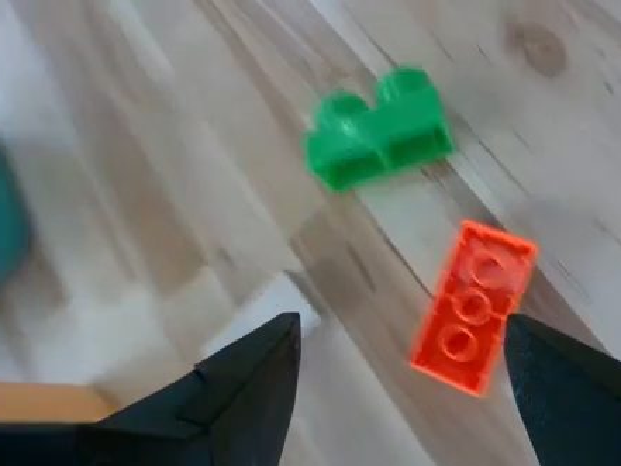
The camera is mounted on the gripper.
Query: Trimming a strip off just one side edge, which side, left or right, would you crop to cut out the red block seen at [472, 306] but keep the green block seen at [378, 128]?
Result: right
Query: Which way should the red block seen at [472, 306] slide to reach the farther side edge of the photo, right or left?
Result: left
